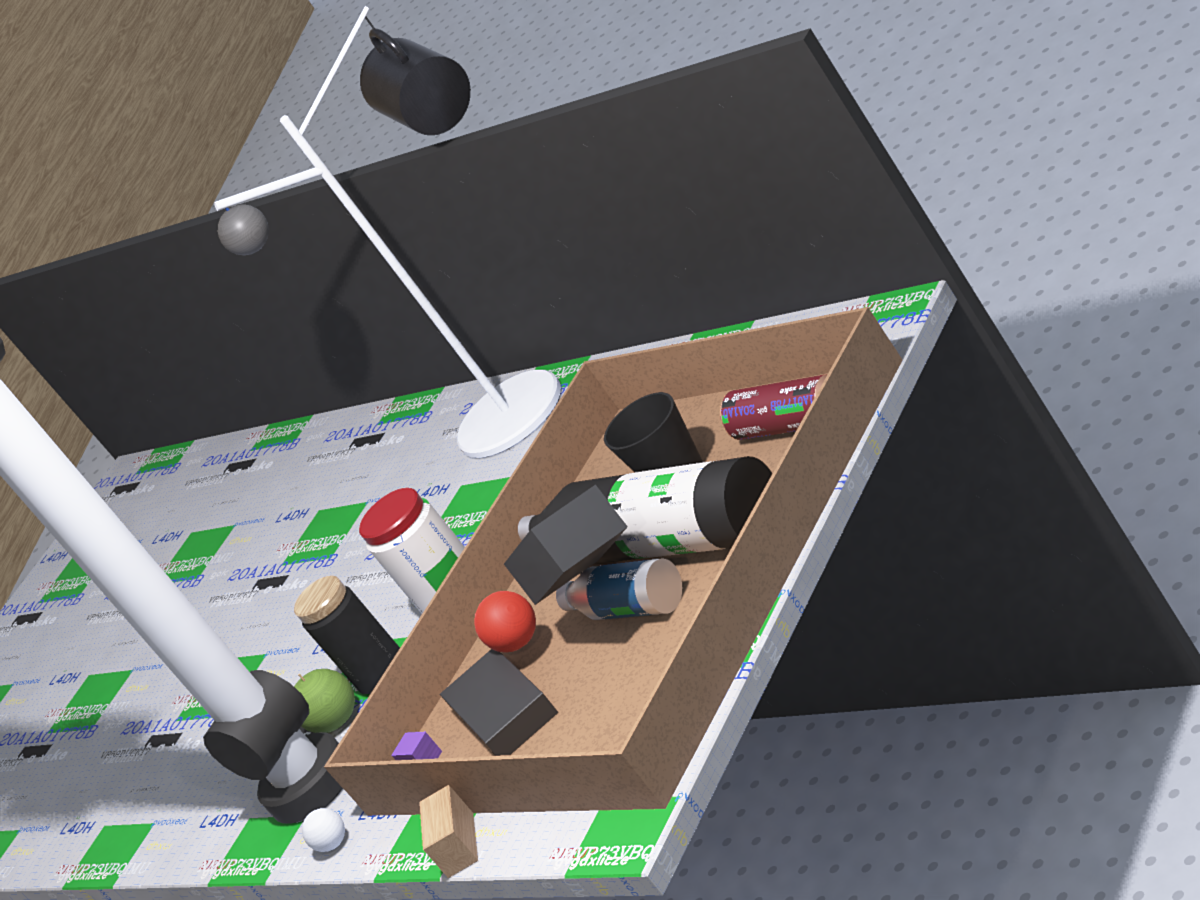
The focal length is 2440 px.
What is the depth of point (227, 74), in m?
6.64
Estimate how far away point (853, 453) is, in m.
2.45
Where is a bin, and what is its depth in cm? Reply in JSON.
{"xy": [565, 544], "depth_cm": 234.9}
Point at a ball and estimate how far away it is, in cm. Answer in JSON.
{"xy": [323, 830], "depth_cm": 241.6}
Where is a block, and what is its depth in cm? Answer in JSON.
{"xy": [448, 831], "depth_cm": 226.9}
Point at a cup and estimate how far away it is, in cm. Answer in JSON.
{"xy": [651, 435], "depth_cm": 253.4}
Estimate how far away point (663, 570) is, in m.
2.41
